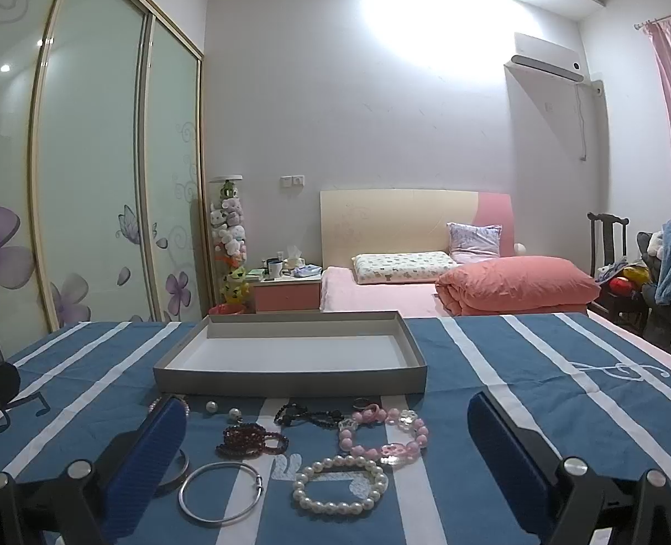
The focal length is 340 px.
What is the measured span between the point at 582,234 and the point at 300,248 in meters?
2.461

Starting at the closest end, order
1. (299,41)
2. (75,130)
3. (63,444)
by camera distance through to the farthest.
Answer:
(63,444), (75,130), (299,41)

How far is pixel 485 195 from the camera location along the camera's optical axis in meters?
2.337

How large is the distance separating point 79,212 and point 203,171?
4.547 ft

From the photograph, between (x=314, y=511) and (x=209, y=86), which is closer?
(x=314, y=511)

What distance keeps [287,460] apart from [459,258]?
83.53 inches

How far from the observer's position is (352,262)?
2333 millimetres

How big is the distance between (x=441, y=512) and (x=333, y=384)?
185 millimetres

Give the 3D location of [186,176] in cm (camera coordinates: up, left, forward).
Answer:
(66.8, 99.8, 208.2)

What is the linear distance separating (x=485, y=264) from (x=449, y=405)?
4.109ft

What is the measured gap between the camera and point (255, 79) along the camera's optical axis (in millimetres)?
2226

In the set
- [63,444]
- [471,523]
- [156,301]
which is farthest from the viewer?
[156,301]

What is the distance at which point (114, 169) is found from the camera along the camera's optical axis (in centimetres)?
128.9

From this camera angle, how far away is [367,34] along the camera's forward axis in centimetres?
216.3

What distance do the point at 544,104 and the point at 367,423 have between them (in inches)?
121.80

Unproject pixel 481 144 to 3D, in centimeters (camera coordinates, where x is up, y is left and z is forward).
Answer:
(100.6, -112.0, 233.1)

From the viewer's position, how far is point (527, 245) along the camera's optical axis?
96.78 inches

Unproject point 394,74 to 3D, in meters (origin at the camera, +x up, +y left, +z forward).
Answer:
(1.510, -0.450, 2.231)

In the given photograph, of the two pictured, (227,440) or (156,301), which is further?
(156,301)

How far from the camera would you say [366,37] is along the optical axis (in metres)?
2.169

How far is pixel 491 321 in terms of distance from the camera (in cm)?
56.6

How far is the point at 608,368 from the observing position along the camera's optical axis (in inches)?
13.81
